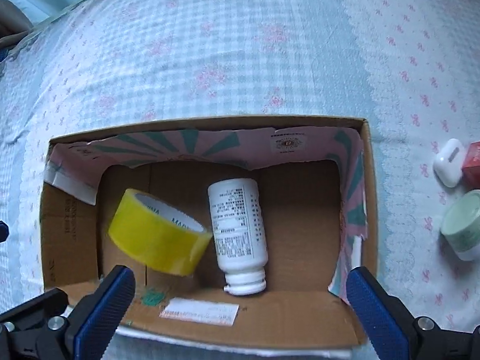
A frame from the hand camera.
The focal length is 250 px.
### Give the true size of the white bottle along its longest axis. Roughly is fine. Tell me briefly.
Roughly 108 millimetres.

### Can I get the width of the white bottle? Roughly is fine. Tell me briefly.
Around 46 millimetres across.

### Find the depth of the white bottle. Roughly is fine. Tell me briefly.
Its depth is about 221 millimetres.

